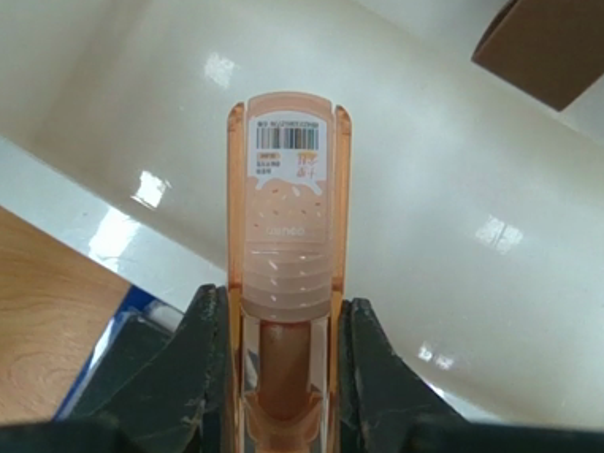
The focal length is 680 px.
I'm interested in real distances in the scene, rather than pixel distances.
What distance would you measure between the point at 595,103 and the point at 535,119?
0.307 ft

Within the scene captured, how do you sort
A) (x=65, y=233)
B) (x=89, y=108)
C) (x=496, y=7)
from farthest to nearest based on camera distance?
(x=89, y=108)
(x=65, y=233)
(x=496, y=7)

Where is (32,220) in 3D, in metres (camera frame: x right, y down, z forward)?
(-0.063, -0.001, 0.157)

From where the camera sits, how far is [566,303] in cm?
23.1

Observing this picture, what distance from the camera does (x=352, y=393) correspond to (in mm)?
87

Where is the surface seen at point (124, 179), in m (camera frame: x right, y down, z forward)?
(-0.059, -0.015, 0.224)

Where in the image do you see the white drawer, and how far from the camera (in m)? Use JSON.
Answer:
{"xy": [582, 281], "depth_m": 0.231}

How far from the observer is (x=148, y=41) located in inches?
8.93

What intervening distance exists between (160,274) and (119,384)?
5.93 inches

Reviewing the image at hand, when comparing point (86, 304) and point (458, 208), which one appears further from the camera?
point (86, 304)

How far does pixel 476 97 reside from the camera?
0.230 meters

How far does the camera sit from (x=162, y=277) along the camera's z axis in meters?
0.158

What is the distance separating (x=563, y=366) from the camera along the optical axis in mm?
230

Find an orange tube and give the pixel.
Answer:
(289, 194)

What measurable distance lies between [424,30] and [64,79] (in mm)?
119

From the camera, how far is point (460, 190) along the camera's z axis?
0.754 feet

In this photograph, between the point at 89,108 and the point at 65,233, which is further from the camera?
the point at 89,108

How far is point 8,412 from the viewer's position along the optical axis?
11.81 inches

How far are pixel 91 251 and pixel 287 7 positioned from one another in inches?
4.50
